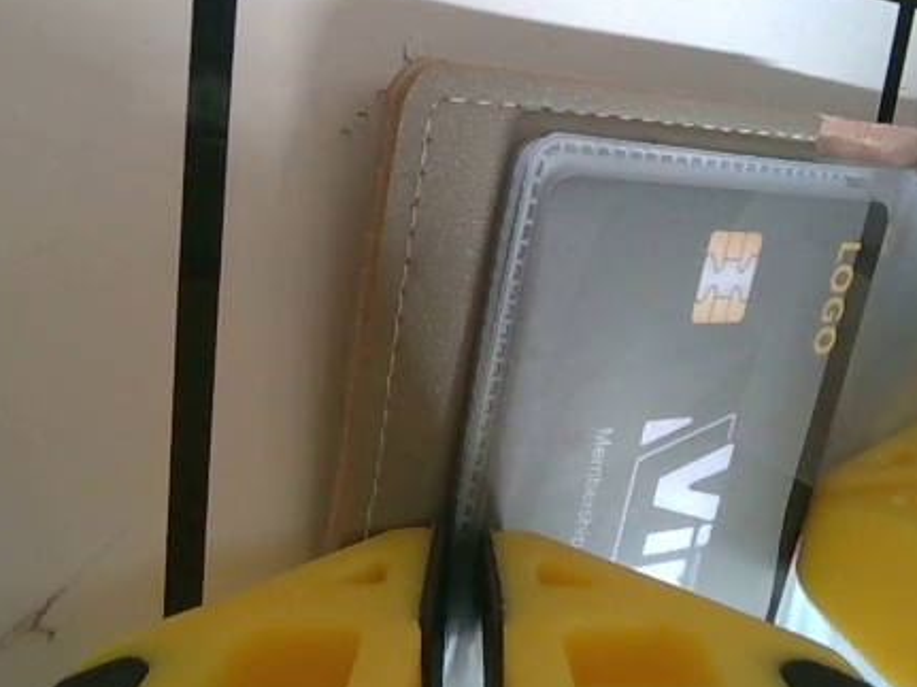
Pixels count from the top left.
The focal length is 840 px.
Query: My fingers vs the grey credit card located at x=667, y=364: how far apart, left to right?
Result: 24 millimetres to the right, approximately.
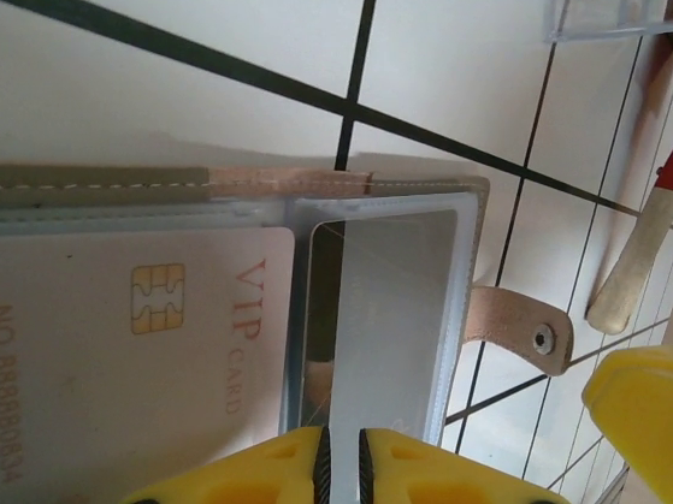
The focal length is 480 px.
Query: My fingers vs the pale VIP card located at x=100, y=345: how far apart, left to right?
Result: 37 millimetres to the left, approximately.
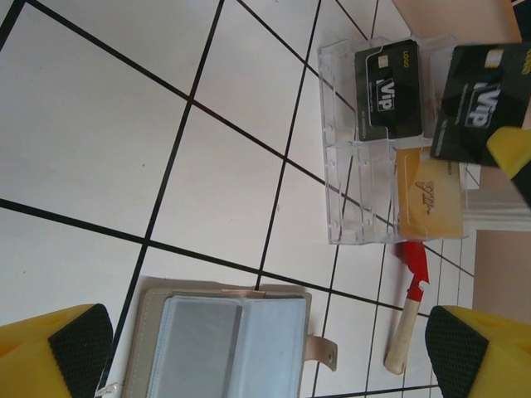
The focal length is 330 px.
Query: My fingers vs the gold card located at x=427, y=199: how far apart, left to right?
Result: 157 millimetres to the right, approximately.
